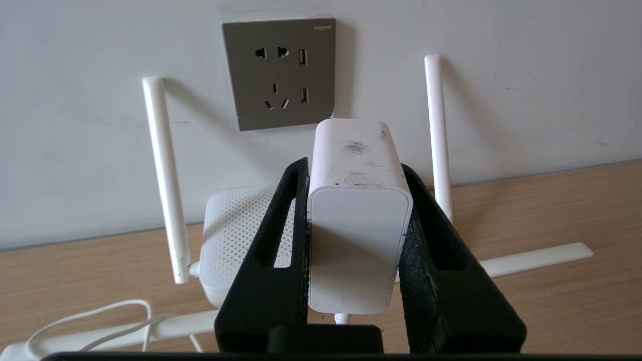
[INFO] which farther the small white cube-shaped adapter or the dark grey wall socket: The dark grey wall socket
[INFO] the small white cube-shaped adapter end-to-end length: 3 inches
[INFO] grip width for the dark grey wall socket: 3 inches
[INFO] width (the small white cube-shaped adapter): 1 inch
